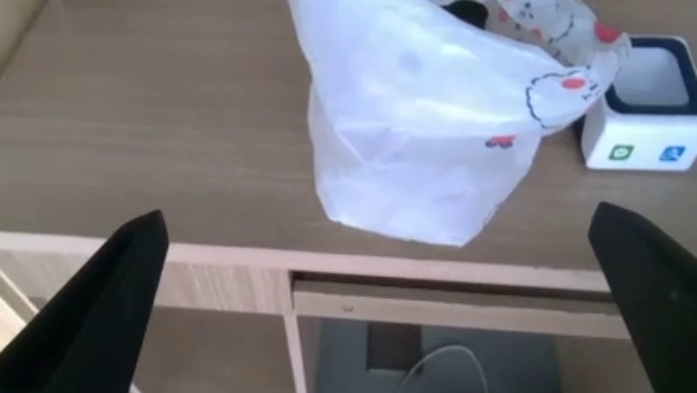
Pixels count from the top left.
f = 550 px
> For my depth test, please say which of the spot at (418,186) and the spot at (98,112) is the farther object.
The spot at (98,112), it's more distant.
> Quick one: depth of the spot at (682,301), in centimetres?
The depth is 9.6 cm.
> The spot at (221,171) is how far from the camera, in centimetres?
About 50.3 cm from the camera.
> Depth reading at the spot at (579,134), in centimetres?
Depth: 54.9 cm.
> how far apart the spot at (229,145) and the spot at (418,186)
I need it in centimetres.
It comes to 19.7 cm.
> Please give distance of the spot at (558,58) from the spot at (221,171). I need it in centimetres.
Estimated: 29.9 cm.
